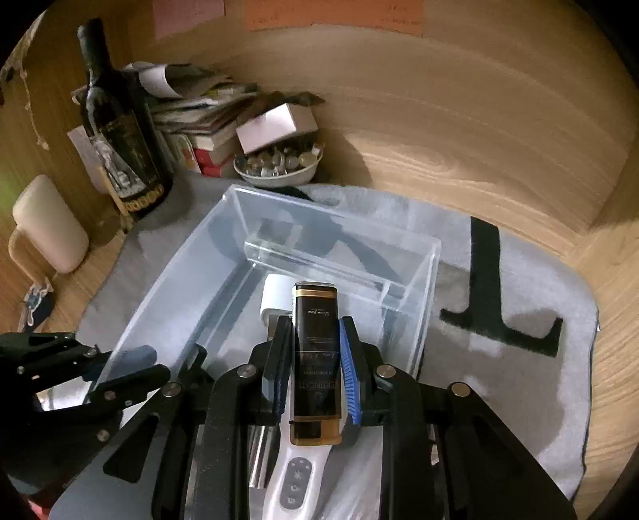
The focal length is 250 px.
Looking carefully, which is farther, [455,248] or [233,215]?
[455,248]

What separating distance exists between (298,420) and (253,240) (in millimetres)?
165

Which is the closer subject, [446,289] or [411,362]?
[411,362]

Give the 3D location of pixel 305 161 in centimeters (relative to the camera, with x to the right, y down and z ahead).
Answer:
(-0.9, -11.5, 25.6)

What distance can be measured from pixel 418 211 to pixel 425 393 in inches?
9.29

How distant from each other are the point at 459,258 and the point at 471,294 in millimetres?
42

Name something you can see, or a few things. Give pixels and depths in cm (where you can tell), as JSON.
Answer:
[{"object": "dark wine bottle", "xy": [120, 136], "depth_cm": 16.1}, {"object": "small clear acrylic box", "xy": [340, 260]}]

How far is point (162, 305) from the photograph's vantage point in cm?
14.2

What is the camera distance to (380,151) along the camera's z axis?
280 mm

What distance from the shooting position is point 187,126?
212mm

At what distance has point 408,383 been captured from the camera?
0.231 feet

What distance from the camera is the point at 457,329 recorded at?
0.185 m

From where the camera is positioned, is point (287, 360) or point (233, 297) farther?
point (233, 297)

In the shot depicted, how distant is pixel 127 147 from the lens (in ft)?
0.575

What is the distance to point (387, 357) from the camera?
0.576 ft

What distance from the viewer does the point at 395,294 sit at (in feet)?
0.638

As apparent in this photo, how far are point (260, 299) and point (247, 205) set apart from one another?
8.0 cm

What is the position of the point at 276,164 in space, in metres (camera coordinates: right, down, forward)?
(-0.040, -0.109, 0.248)
